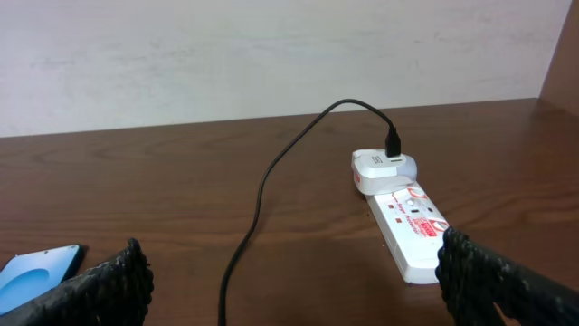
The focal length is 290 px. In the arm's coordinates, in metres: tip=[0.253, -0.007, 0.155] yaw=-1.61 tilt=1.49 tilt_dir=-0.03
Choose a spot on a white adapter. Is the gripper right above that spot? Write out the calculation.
White adapter: pixel (412, 225)
Going straight down, the gripper lands: below the image
Error right in the image ≈ 0.119 m
Error up in the image ≈ 0.162 m
Image right, in the arm's axes = (cos(yaw), sin(yaw)) = (cos(-1.61), sin(-1.61)) = (-0.039, -0.999)
Image up, in the arm's axes = (-sin(yaw), cos(yaw)) = (0.999, -0.039)
Move = error right · image right + error up · image up = 0.119 · (-0.039, -0.999) + 0.162 · (0.999, -0.039) = (0.157, -0.125) m
New position = tip + move = (0.253, -0.007) + (0.157, -0.125) = (0.410, -0.132) m
Distance to move = √(0.157² + (-0.125)²) = 0.201 m
Lined up (within 0.02 m)? 0.201 ≥ 0.02, so no
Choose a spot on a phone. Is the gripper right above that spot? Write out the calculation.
Phone: pixel (34, 272)
Going straight down, the gripper lands: below the image
Error right in the image ≈ -0.268 m
Error up in the image ≈ 0.136 m
Image right, in the arm's axes = (cos(yaw), sin(yaw)) = (cos(-1.61), sin(-1.61)) = (-0.039, -0.999)
Image up, in the arm's axes = (-sin(yaw), cos(yaw)) = (0.999, -0.039)
Move = error right · image right + error up · image up = -0.268 · (-0.039, -0.999) + 0.136 · (0.999, -0.039) = (0.146, 0.262) m
New position = tip + move = (0.253, -0.007) + (0.146, 0.262) = (0.399, 0.255) m
Distance to move = √(0.146² + 0.262²) = 0.300 m
Lined up (within 0.02 m)? 0.300 ≥ 0.02, so no
